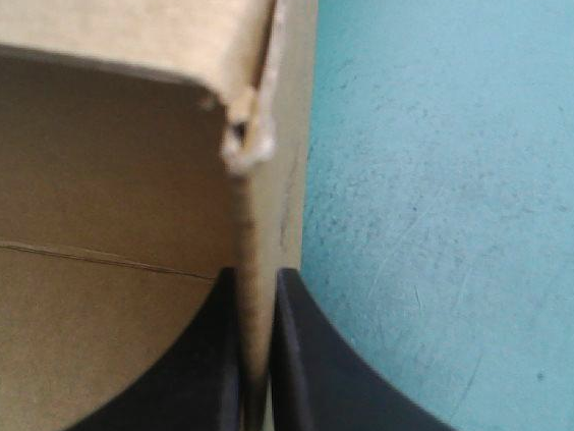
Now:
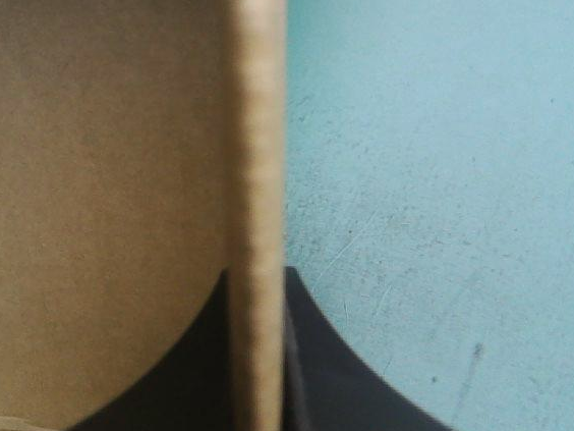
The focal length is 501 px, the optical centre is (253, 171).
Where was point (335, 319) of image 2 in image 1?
[407, 312]
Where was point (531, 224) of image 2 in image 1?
out of view
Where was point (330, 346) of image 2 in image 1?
on the gripper
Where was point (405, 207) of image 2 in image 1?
[480, 173]
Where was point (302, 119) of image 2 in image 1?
[346, 86]
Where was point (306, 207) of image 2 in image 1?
[360, 184]
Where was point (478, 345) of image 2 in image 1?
out of view
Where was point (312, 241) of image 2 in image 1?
[369, 224]
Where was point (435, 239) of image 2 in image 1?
[522, 208]
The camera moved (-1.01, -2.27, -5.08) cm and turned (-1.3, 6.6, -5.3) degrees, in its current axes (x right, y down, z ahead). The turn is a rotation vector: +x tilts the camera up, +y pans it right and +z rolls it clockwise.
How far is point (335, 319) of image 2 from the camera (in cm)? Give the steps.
In image 1: (407, 312)
Lens distortion: small
With the camera's turn undone = (407, 312) rotated by (1.3, -6.6, 5.3) degrees = (333, 307)
Shift in y = 307 - 319 = -12 px
Pixels from centre = 307 - 171 = 136 px
Depth = (focal length * move down - pixels from centre * move ahead) / shift = (501 * (-2.27) - 136 * (-5.08)) / (-12) = (-1137.27 - (-690.88)) / (-12) = -446.39 / (-12) = 37.2 cm
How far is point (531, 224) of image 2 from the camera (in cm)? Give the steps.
In image 1: out of view, so can't triangulate
Depth ~ 38.9 cm
